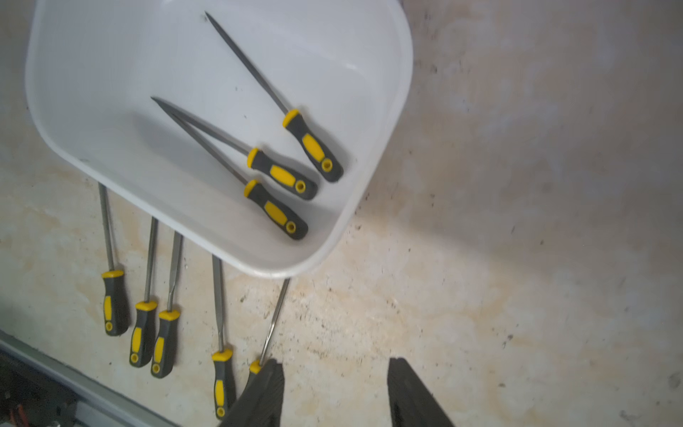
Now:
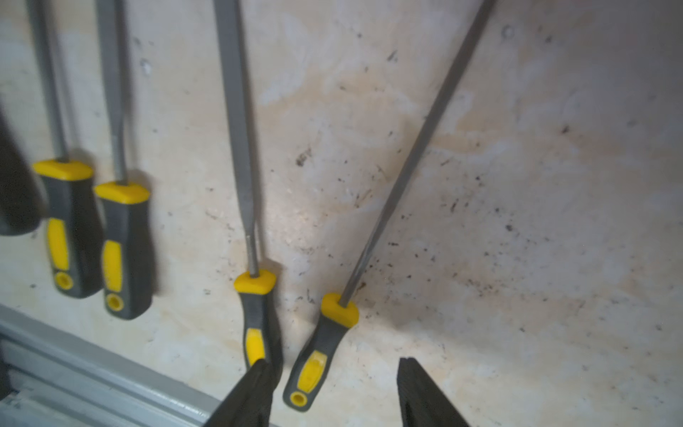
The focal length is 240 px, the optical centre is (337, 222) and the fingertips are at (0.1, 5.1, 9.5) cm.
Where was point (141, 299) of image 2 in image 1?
[168, 367]
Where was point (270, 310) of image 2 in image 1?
[229, 370]
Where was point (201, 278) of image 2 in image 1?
[197, 355]
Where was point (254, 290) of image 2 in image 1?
[221, 359]
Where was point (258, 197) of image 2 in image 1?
[225, 314]
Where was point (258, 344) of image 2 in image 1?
[221, 391]
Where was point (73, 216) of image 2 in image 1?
[145, 326]
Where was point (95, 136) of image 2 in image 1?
[161, 290]
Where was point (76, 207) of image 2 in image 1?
[147, 322]
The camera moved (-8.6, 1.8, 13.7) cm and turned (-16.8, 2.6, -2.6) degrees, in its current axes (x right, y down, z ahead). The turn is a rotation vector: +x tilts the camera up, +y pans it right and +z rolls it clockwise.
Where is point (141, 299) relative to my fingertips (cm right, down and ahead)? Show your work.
In image 1: (168, 367)
Lens distortion: small, but non-square pixels can throw off triangulation
Depth ≈ 10.9 cm
Right of the camera ≈ -8.9 cm
Down from the camera ≈ 3.3 cm
Offset = (right, down, depth) - fingertips = (-8.9, 3.3, 10.9) - (0.1, 5.1, 9.5) = (-9.0, -1.8, 1.4) cm
If I closed now, would that point be between the fingertips? no
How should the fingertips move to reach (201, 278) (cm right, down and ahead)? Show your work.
In image 1: (197, 355)
Lens distortion: small
Corrected for the turn = (197, 355) rotated by (16.8, -2.6, 2.6) degrees = (194, 270)
Shift in y = 270 - 278 = -8 px, too small to triangulate
Depth ≈ 11.4 cm
Right of the camera ≈ -6.5 cm
Down from the camera ≈ 2.5 cm
Offset = (right, down, depth) - fingertips = (-6.5, 2.5, 11.4) - (0.1, 5.1, 9.5) = (-6.6, -2.6, 1.9) cm
If I closed now, would that point be between the fingertips? no
